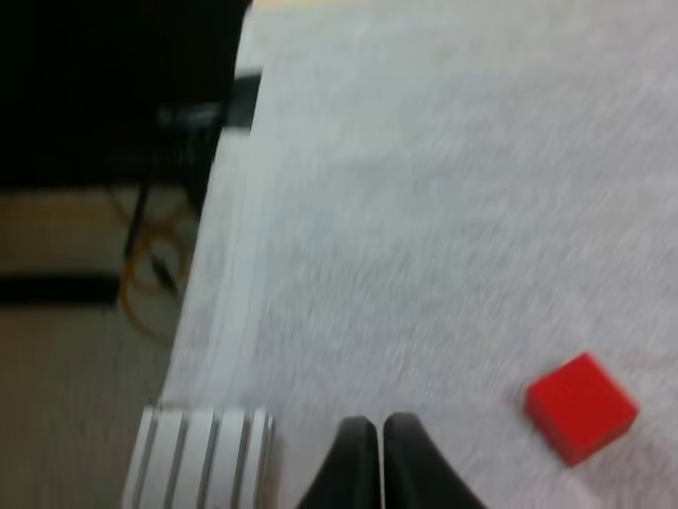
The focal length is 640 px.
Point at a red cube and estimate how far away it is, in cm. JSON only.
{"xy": [582, 407], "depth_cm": 32.6}
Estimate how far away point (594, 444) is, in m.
0.33
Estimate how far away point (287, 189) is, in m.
0.49
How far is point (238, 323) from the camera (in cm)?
43.2
